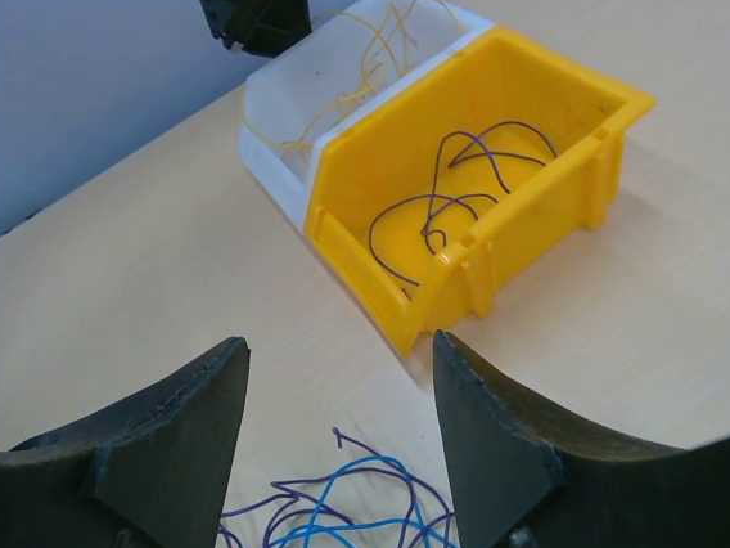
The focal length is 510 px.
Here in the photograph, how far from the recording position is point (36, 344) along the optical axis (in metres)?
0.41

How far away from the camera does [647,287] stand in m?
0.28

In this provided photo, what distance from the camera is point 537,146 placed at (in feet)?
1.13

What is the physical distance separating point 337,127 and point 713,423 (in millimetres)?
255

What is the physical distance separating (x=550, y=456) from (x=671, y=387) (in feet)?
0.76

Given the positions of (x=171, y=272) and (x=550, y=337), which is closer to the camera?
(x=550, y=337)

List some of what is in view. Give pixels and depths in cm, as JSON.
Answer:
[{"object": "yellow bin", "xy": [458, 290], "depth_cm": 27.5}]

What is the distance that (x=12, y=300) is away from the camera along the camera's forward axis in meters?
0.46

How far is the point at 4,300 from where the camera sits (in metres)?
0.46

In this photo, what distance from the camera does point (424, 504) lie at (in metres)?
0.26

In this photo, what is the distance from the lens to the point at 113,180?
1.679 ft

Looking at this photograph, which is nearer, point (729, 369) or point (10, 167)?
point (729, 369)

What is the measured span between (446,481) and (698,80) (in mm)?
318

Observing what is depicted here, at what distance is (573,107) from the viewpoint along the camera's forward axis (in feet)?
0.97

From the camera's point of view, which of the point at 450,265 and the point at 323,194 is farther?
the point at 323,194

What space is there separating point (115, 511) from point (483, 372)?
7.3 centimetres

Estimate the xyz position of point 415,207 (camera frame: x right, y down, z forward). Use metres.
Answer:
(0.036, -0.046, 0.359)

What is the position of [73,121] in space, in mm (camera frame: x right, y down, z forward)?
(-303, -159, 521)
